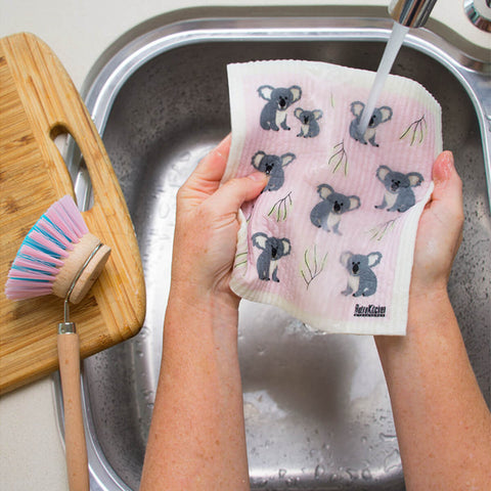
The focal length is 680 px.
### Wider than 90 millimetres? I mean the koala print cloth @ [329, 191].
Yes

### Would a 30 millimetres slot accommodate the brush head widthwise?
No

### How far into the scene is the koala print cloth @ [329, 191], counting from the camera? Tell me briefly.
Roughly 513 millimetres from the viewpoint.

